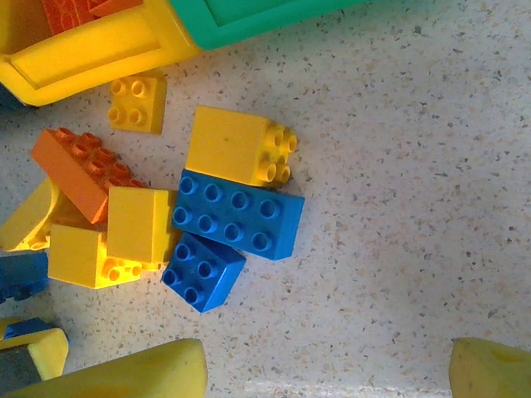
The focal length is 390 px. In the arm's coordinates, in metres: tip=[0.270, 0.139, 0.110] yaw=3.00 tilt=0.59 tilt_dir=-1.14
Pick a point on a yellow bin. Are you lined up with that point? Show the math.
Yellow bin: pixel (45, 68)
Going straight down, the gripper lands at: (397, 290)
Gap right in the picture ≈ -0.178 m
Gap up in the picture ≈ 0.116 m
Picture right, in the arm's axes = (cos(yaw), sin(yaw)) = (cos(3.00), sin(3.00)) = (-0.990, 0.141)
Picture up, in the arm's axes = (-sin(yaw), cos(yaw)) = (-0.141, -0.990)
Move = gap right · picture right + gap up · picture up = -0.178 · (-0.990, 0.141) + 0.116 · (-0.141, -0.990) = (0.160, -0.140) m
Goal = tip + move = (0.270, 0.139) + (0.160, -0.140) = (0.430, -0.001) m
Length of the move = √(0.160² + (-0.140)²) = 0.213 m
Lined up (within 0.02 m)? 0.213 ≥ 0.02, so no
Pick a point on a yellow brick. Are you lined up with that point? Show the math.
Yellow brick: pixel (236, 146)
Going straight down, the gripper lands at: (397, 290)
Gap right in the picture ≈ -0.066 m
Gap up in the picture ≈ 0.067 m
Picture right, in the arm's axes = (cos(yaw), sin(yaw)) = (cos(3.00), sin(3.00)) = (-0.990, 0.141)
Picture up, in the arm's axes = (-sin(yaw), cos(yaw)) = (-0.141, -0.990)
Move = gap right · picture right + gap up · picture up = -0.066 · (-0.990, 0.141) + 0.067 · (-0.141, -0.990) = (0.056, -0.076) m
Goal = tip + move = (0.270, 0.139) + (0.056, -0.076) = (0.326, 0.063) m
Length of the move = √(0.056² + (-0.076)²) = 0.094 m
Lined up (within 0.02 m)? 0.094 ≥ 0.02, so no
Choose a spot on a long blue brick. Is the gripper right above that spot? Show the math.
Long blue brick: pixel (252, 219)
Going straight down, the gripper lands at: (397, 290)
Gap right in the picture ≈ -0.065 m
Gap up in the picture ≈ 0.034 m
Picture right, in the arm's axes = (cos(yaw), sin(yaw)) = (cos(3.00), sin(3.00)) = (-0.990, 0.141)
Picture up, in the arm's axes = (-sin(yaw), cos(yaw)) = (-0.141, -0.990)
Move = gap right · picture right + gap up · picture up = -0.065 · (-0.990, 0.141) + 0.034 · (-0.141, -0.990) = (0.060, -0.043) m
Goal = tip + move = (0.270, 0.139) + (0.060, -0.043) = (0.330, 0.096) m
Length of the move = √(0.060² + (-0.043)²) = 0.074 m
Lined up (within 0.02 m)? 0.074 ≥ 0.02, so no
